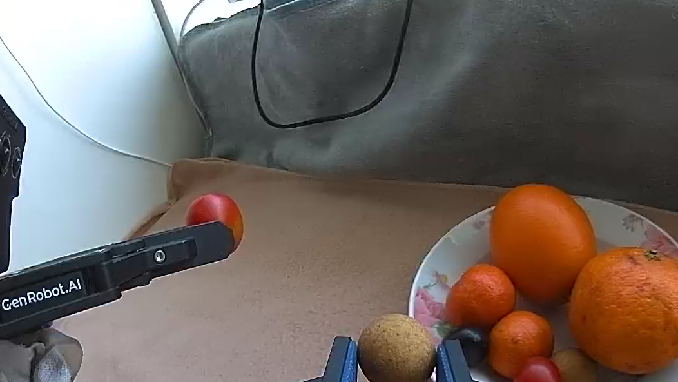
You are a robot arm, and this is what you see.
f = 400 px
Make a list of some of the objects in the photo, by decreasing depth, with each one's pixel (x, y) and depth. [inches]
- orange fruit: [540, 236]; 8.1 in
- orange fruit: [483, 294]; 7.9 in
- dark round fruit: [474, 341]; 7.4 in
- orange fruit: [520, 335]; 7.3 in

